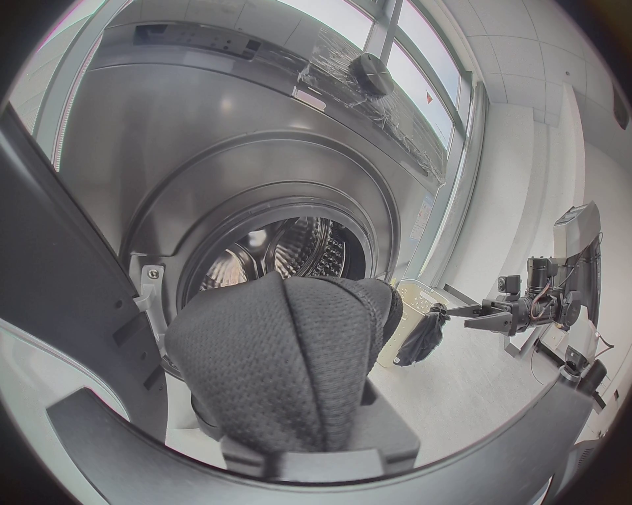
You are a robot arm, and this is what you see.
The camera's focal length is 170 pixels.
[request] What depth would a depth sensor at the camera report for point x=329, y=177?
[reply] Looks like 19.2 centimeters.
[request] What distance is point x=309, y=201 from the camera at?
[reply] 19.1 centimeters from the camera.
[request] Measure the straight-line distance from point x=434, y=278 to point x=280, y=107.
[reply] Best guess: 238.4 centimeters.
[request] Compared with point x=434, y=278, is point x=280, y=107 farther from the camera? Reply YES or NO.
[reply] NO
[request] From the camera's point of view, how much farther is point x=407, y=162 than point x=259, y=216?
[reply] 6.6 centimeters.
